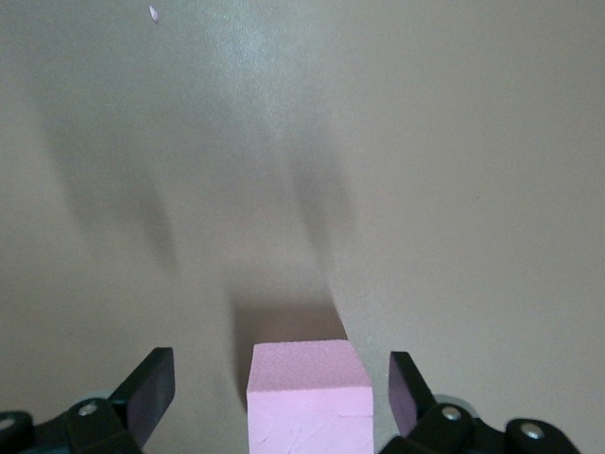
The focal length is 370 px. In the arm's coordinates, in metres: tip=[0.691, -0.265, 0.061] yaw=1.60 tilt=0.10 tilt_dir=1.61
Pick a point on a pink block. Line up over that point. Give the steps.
Pink block: at (309, 397)
Where the gripper would land: (278, 322)
Gap right in the picture ≈ 0.012 m
Gap up in the picture ≈ -0.017 m
Picture right, in the arm's axes = (cos(yaw), sin(yaw)) = (cos(1.60), sin(1.60)) = (-0.029, 1.000)
Picture up, in the arm's axes = (-sin(yaw), cos(yaw)) = (-1.000, -0.029)
Move = gap right × picture right + gap up × picture up = 0.012 × (-0.029, 1.000) + (-0.017) × (-1.000, -0.029) = (0.017, 0.012) m
New position = tip + move = (0.691, -0.265) + (0.017, 0.012) = (0.708, -0.253) m
Length of the move = √(0.017² + 0.012²) = 0.021 m
Lined up before the move (within 0.02 m)? 0.021 ≥ 0.02, so no
